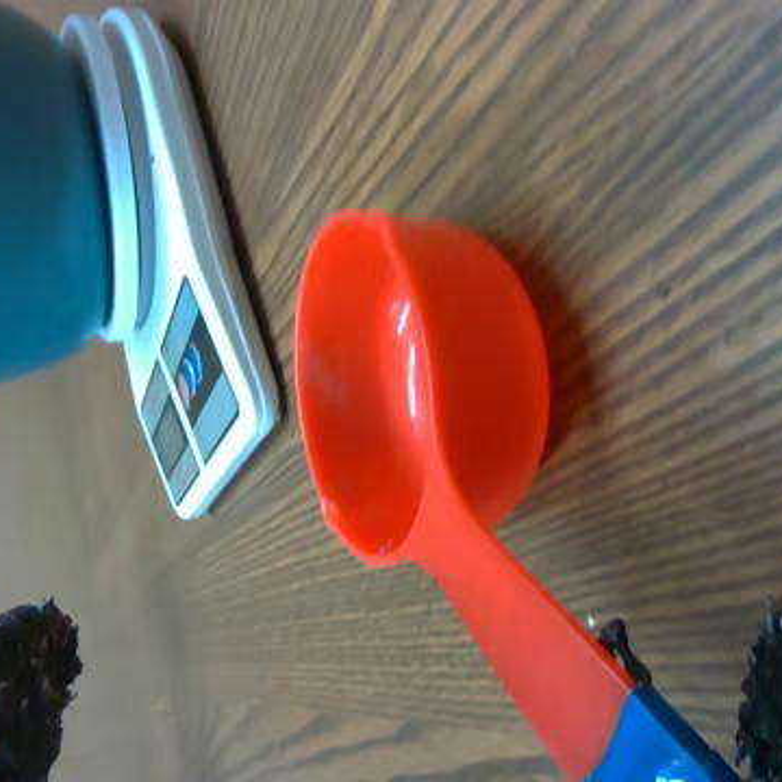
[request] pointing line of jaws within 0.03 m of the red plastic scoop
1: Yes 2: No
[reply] 1
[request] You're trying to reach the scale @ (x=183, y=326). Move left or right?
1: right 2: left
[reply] 2
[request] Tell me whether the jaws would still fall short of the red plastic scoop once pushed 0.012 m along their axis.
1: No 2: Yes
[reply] 2
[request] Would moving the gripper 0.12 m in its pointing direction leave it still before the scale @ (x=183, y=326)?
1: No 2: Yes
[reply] 2
